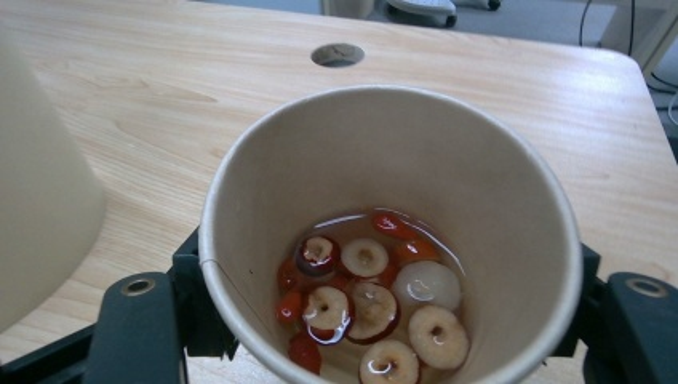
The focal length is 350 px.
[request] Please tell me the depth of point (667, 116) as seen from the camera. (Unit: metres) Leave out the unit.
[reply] 1.188
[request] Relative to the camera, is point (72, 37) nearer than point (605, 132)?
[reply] no
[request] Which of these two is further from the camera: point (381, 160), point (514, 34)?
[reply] point (514, 34)
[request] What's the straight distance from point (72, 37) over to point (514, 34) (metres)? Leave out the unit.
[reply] 1.787
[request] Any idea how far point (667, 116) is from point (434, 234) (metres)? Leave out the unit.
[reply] 1.554
